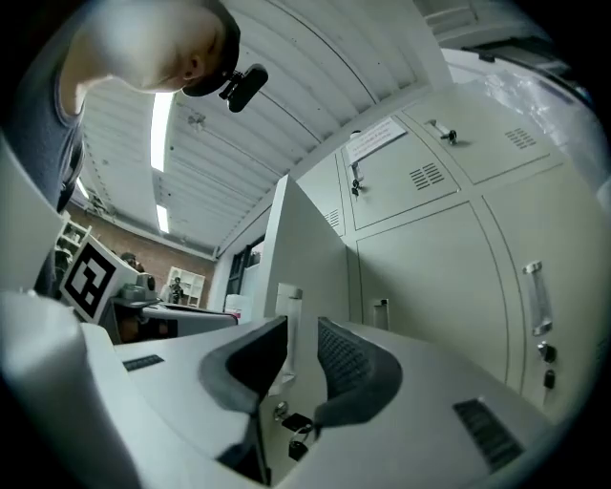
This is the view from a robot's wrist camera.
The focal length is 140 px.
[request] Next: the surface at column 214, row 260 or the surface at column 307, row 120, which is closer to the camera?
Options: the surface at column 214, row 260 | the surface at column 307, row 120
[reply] the surface at column 307, row 120
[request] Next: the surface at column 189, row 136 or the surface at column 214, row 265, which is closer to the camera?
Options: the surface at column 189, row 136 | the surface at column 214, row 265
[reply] the surface at column 189, row 136
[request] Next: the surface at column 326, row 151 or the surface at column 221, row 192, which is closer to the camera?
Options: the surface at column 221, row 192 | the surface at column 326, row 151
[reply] the surface at column 326, row 151
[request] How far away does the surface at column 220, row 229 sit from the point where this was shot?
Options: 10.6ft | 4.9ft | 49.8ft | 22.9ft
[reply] 10.6ft
